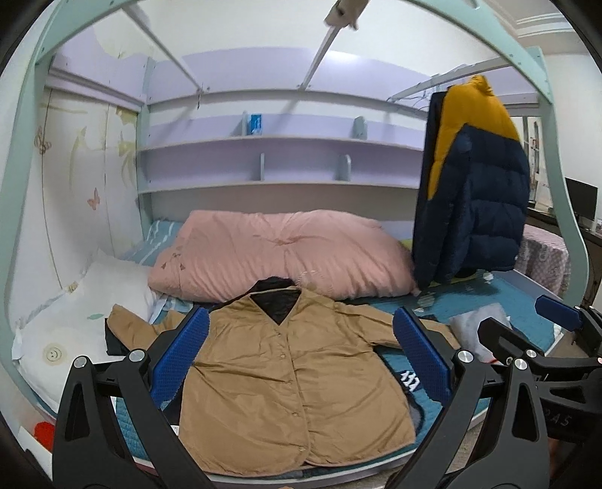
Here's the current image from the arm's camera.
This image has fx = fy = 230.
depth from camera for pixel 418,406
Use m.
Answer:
0.37 meters
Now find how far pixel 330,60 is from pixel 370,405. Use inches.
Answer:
63 inches
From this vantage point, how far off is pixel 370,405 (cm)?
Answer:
38 centimeters
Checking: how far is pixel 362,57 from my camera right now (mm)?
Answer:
1066 millimeters
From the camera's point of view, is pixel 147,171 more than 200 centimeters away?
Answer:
nope
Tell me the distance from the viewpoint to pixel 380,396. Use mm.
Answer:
400 millimeters
